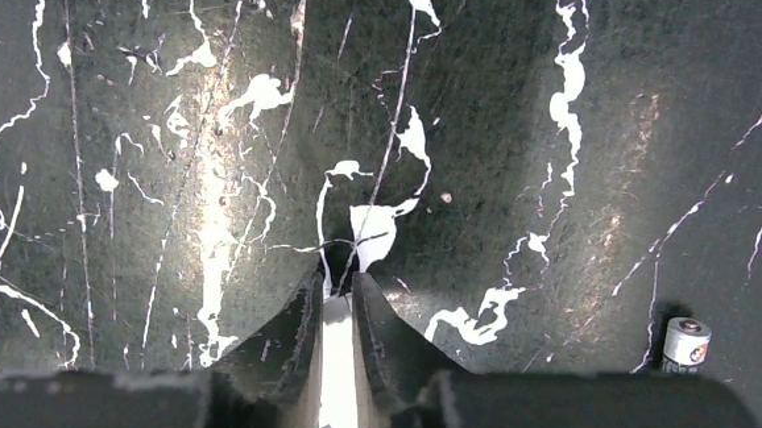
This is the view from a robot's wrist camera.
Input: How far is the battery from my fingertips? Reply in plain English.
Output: Approximately 96 millimeters.
